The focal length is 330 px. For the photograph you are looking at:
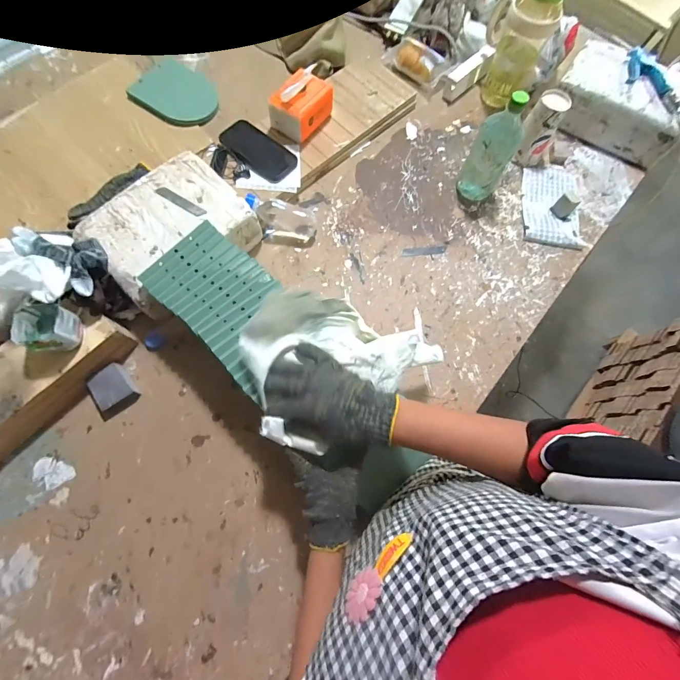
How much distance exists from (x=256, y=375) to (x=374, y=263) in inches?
14.69

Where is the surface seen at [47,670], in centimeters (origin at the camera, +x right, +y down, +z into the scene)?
(-41.9, 47.5, 47.1)

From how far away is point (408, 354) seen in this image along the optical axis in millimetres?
459

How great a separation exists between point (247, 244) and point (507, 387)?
129.8cm

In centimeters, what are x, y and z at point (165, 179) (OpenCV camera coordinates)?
(-31.9, -29.4, 60.1)

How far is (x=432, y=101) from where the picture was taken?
0.86m

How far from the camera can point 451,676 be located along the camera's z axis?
187mm

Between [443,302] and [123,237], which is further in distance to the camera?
[443,302]

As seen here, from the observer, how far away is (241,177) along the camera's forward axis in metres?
0.69

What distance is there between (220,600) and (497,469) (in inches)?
18.01

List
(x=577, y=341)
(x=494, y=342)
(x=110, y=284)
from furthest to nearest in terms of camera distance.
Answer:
(x=577, y=341) → (x=494, y=342) → (x=110, y=284)

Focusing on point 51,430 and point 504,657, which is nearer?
point 504,657

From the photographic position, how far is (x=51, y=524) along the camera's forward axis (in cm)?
51.9

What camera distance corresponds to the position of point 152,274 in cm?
52.0

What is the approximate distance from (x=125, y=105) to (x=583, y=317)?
2173mm

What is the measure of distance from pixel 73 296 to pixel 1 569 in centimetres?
43.4

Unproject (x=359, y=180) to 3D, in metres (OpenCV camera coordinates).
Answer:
(0.045, -0.372, 0.764)

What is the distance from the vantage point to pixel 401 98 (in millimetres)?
817

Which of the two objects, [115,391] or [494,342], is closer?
[115,391]

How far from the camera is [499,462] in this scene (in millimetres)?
363

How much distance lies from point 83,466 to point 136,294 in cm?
30.1

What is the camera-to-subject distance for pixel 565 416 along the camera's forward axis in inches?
54.37

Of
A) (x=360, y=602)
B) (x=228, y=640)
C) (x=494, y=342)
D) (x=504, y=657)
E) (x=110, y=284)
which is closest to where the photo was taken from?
(x=504, y=657)
